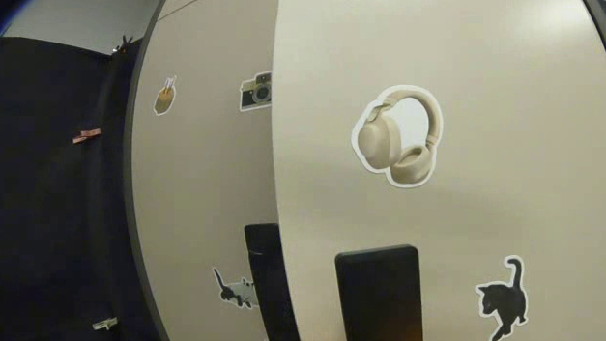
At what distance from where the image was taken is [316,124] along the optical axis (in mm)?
119

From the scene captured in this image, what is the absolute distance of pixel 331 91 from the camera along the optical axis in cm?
12.1

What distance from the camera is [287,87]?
12.0 cm

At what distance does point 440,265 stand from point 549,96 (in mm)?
108

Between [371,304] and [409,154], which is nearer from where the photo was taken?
[371,304]

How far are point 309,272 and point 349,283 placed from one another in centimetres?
2.5

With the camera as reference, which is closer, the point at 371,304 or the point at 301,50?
the point at 371,304

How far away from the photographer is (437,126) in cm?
11.7

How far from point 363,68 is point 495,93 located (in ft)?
0.194

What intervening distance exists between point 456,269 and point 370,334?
51 mm

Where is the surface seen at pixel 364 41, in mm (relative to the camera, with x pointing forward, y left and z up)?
(122, -22, 64)

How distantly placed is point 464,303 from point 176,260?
0.799 ft

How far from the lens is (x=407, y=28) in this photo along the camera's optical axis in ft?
0.398

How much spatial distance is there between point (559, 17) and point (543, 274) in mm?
168

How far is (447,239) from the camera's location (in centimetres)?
11.2

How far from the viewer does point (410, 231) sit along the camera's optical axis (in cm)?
11.4

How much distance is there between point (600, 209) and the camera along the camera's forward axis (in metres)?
0.104

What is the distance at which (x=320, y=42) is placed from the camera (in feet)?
0.406

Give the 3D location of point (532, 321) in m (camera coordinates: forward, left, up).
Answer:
(0.105, -0.110, -0.083)

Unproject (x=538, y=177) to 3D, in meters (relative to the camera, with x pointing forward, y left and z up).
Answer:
(0.110, -0.104, 0.001)
